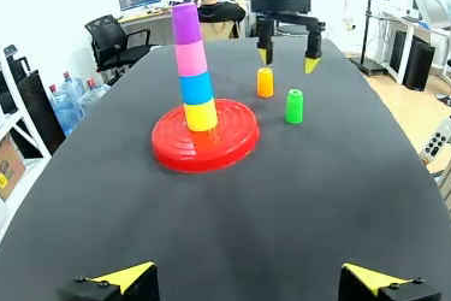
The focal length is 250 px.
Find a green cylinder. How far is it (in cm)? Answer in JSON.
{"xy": [296, 94], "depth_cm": 39.1}
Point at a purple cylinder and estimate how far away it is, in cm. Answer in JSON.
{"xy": [185, 25], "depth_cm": 27.2}
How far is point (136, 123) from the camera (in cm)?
45.7
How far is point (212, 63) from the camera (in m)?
0.660
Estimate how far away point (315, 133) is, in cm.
40.4
